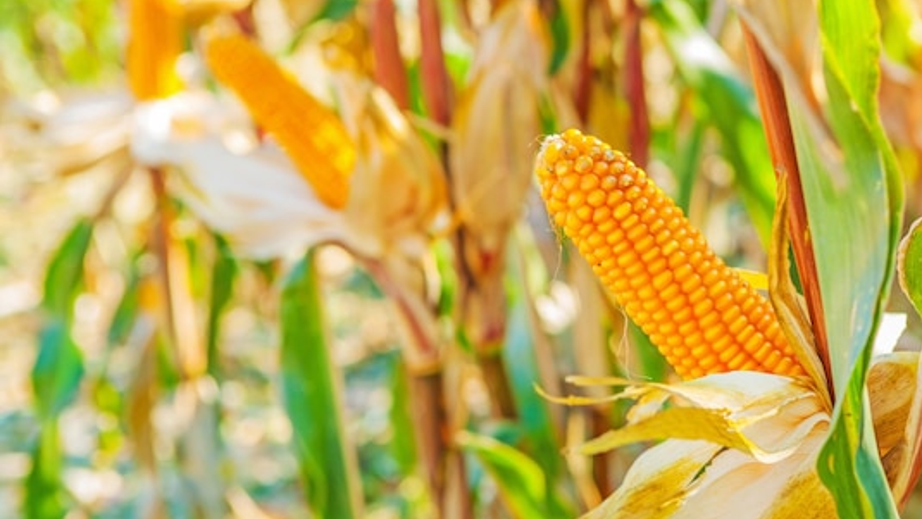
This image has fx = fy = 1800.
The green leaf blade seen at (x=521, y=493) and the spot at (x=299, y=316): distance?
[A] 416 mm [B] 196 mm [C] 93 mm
[B] 196 mm

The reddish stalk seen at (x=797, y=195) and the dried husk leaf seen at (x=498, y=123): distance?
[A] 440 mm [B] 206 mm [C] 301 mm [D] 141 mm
[A] 440 mm

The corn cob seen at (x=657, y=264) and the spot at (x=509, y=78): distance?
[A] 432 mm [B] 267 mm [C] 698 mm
[A] 432 mm

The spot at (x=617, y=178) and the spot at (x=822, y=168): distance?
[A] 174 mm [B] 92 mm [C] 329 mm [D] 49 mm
[B] 92 mm

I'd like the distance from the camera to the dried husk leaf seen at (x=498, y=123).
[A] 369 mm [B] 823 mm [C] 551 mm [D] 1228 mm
[D] 1228 mm

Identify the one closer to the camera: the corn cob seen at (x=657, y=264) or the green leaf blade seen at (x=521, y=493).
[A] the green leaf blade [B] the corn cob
[B] the corn cob

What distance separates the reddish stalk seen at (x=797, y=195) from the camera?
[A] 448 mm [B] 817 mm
[B] 817 mm

